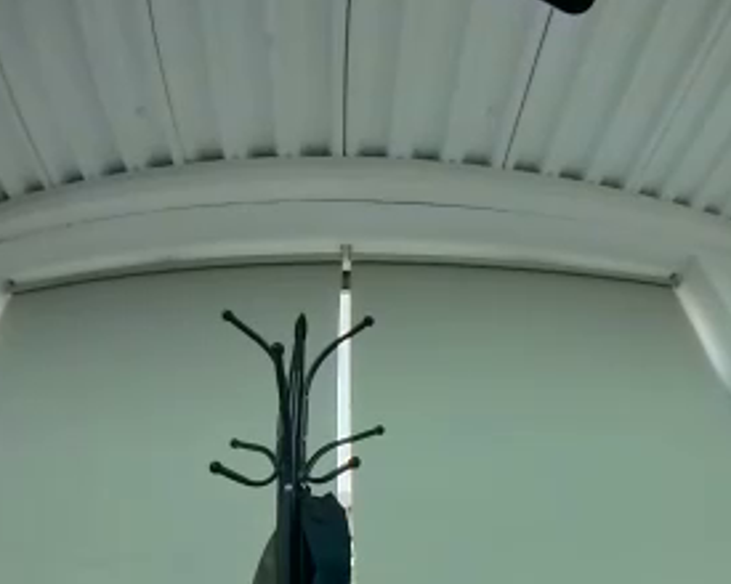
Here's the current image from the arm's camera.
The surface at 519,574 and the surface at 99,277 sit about 2.169 m from each other.
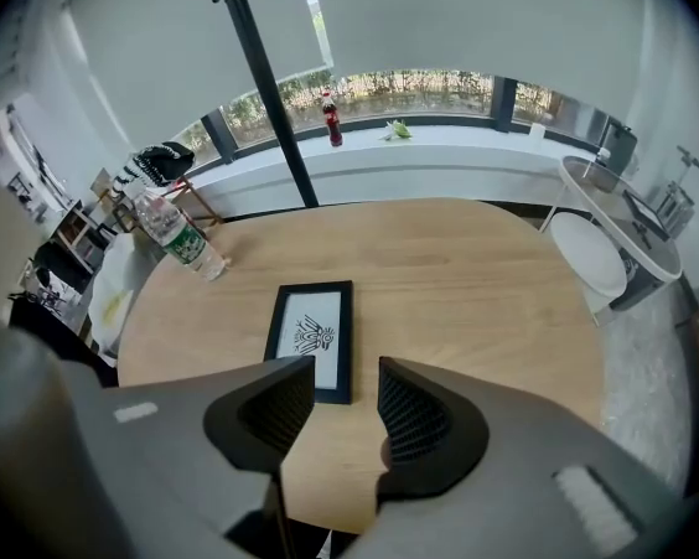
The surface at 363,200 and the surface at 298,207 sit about 0.407 m from each other.
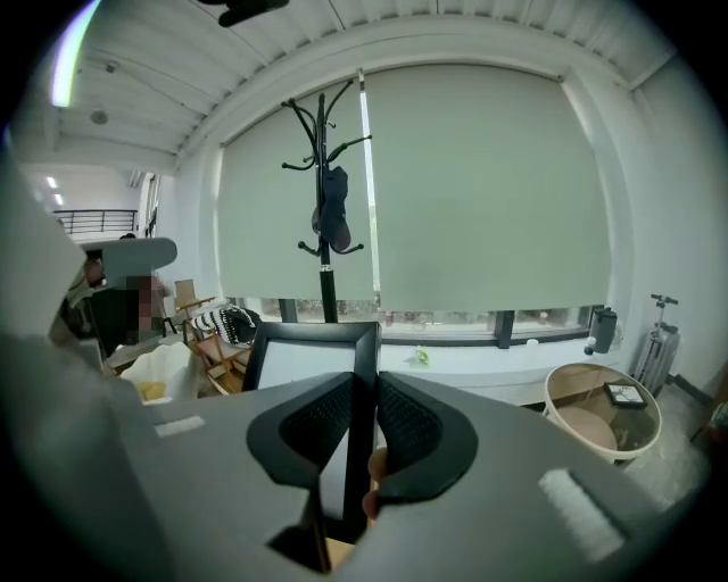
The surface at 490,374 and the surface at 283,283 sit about 1.534 m from each other.
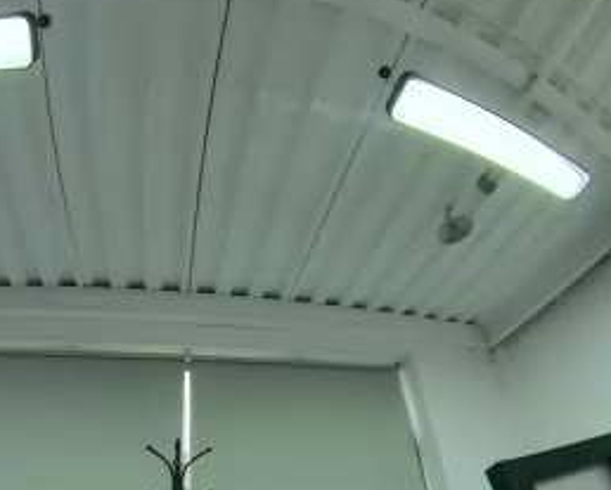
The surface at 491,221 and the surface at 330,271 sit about 1.124 m from each other.
